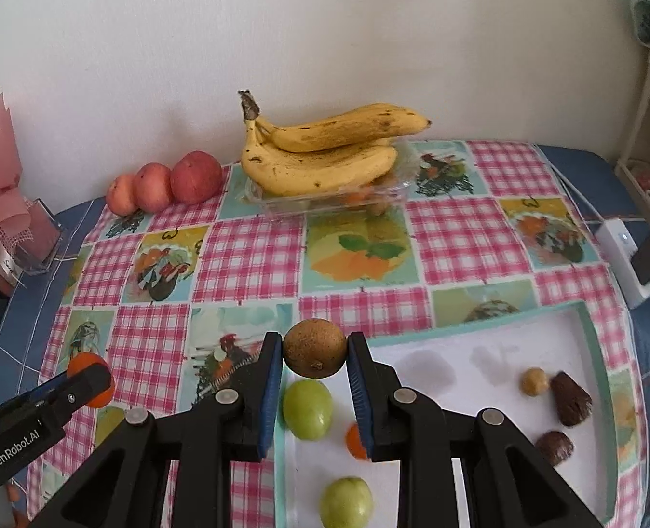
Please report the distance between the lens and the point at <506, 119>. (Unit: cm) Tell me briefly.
Roughly 36.1 centimetres.
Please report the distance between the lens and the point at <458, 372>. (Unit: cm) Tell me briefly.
Roughly 22.4 centimetres.
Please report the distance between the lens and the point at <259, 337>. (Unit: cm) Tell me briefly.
Roughly 27.3 centimetres.
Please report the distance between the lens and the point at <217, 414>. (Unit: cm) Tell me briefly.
Roughly 6.8 centimetres.
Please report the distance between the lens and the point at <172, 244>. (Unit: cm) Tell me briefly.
Roughly 35.9 centimetres.
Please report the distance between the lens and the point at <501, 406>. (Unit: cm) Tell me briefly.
Roughly 19.8 centimetres.
